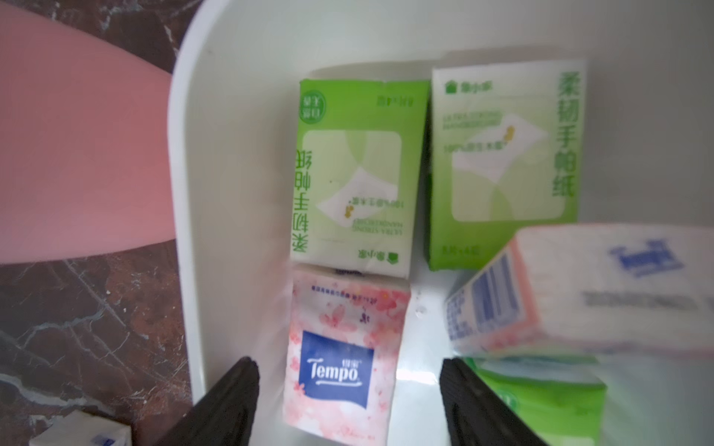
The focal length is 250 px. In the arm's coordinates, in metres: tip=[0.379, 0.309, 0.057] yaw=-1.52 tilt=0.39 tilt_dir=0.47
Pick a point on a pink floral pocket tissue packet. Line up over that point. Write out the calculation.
Pink floral pocket tissue packet: at (348, 312)
Spot straight below the gripper: (355, 345)
Offset right in the image ≈ -0.003 m
Offset up in the image ≈ 0.014 m
Image right, in the arm's axes = (cos(yaw), sin(yaw)) = (cos(-1.52), sin(-1.52)) = (0.051, -0.999)
Image up, in the arm's axes = (-sin(yaw), cos(yaw)) = (0.999, 0.051)
Move = offset right × image right + offset up × image up = -0.003 × (0.051, -0.999) + 0.014 × (0.999, 0.051) = (0.014, 0.004) m
New position = tip + move = (0.379, 0.309) + (0.014, 0.004) = (0.393, 0.313) m
Length of the move = √(0.014² + 0.004²) = 0.015 m
Lined up before moving (within 0.02 m)? 0.015 < 0.02, so yes
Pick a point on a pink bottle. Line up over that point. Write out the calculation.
Pink bottle: at (85, 186)
Spot straight below the gripper: (355, 345)
Offset right in the image ≈ -0.077 m
Offset up in the image ≈ 0.062 m
Image right, in the arm's axes = (cos(yaw), sin(yaw)) = (cos(-1.52), sin(-1.52)) = (0.051, -0.999)
Image up, in the arm's axes = (-sin(yaw), cos(yaw)) = (0.999, 0.051)
Move = offset right × image right + offset up × image up = -0.077 × (0.051, -0.999) + 0.062 × (0.999, 0.051) = (0.058, 0.080) m
New position = tip + move = (0.379, 0.309) + (0.058, 0.080) = (0.437, 0.389) m
Length of the move = √(0.058² + 0.080²) = 0.099 m
Lined up before moving (within 0.02 m)? 0.099 ≥ 0.02, so no
